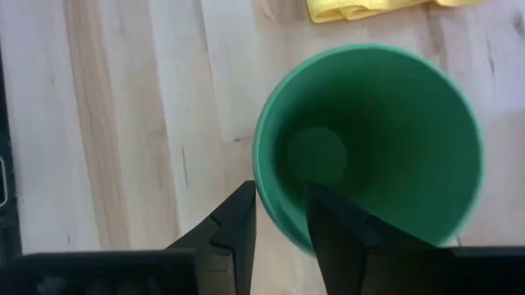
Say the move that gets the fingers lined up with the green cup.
5.7 centimetres to the right, 0.5 centimetres up
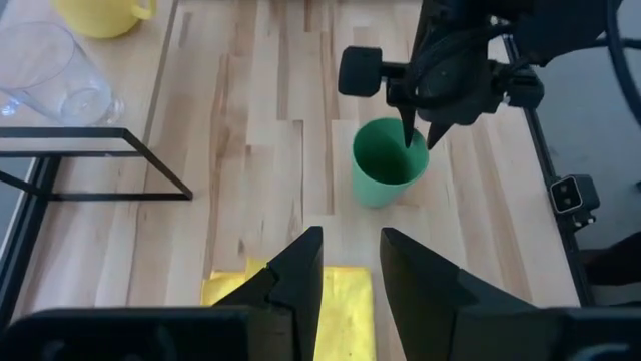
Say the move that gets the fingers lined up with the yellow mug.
25.1 centimetres to the left, 10.4 centimetres up
